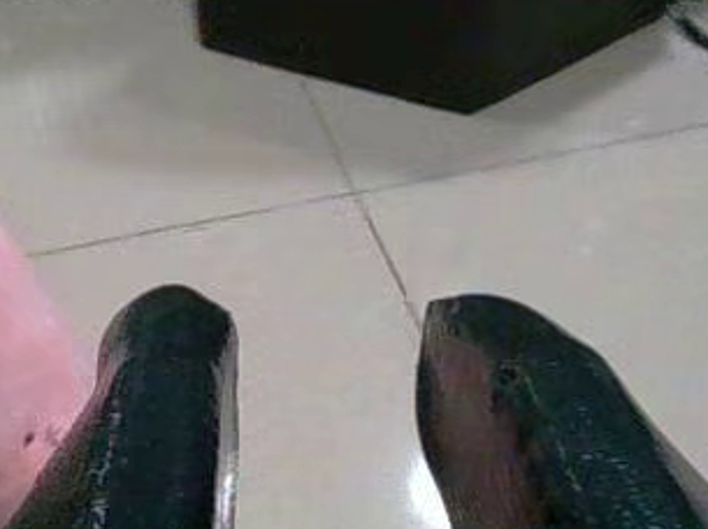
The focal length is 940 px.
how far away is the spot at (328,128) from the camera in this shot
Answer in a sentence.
The z-distance from the camera to the spot at (328,128) is 108.5 cm.
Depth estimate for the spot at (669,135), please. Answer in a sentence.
From the lens, the spot at (669,135) is about 108.8 cm away.
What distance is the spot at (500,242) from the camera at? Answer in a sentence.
Measured from the camera, the spot at (500,242) is 97.4 cm away.
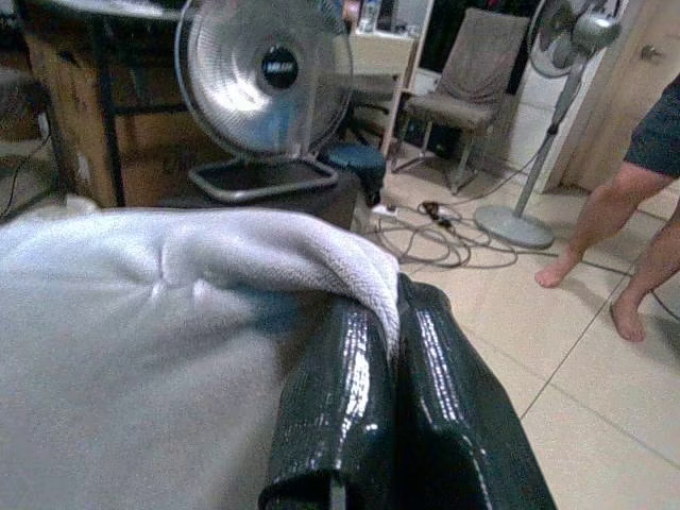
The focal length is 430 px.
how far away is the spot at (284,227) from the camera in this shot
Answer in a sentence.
The z-distance from the camera to the spot at (284,227) is 9.8 cm.
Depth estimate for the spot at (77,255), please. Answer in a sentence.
From the lens, the spot at (77,255) is about 13.8 cm away.
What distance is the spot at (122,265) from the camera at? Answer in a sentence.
Measured from the camera, the spot at (122,265) is 12.9 cm away.
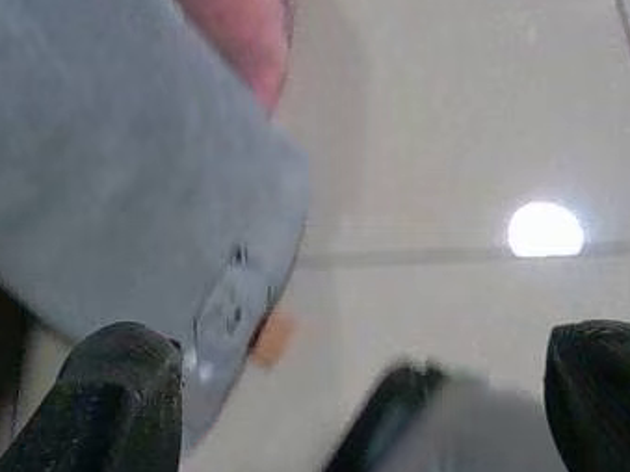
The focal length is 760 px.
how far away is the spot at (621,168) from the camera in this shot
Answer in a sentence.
The z-distance from the camera to the spot at (621,168) is 66.5 cm.
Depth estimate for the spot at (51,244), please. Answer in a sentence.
From the lens, the spot at (51,244) is about 43.8 cm away.
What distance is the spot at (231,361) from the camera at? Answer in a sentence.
Measured from the camera, the spot at (231,361) is 57.3 cm away.
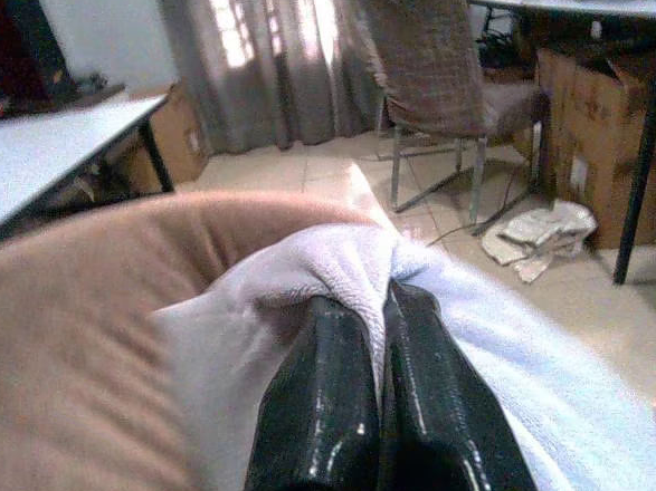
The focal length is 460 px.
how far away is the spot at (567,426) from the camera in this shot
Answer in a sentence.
The z-distance from the camera to the spot at (567,426) is 9.6 cm.
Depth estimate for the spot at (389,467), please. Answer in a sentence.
From the lens, the spot at (389,467) is about 6.2 cm away.
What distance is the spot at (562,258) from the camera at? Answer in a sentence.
Measured from the camera, the spot at (562,258) is 138.6 cm away.
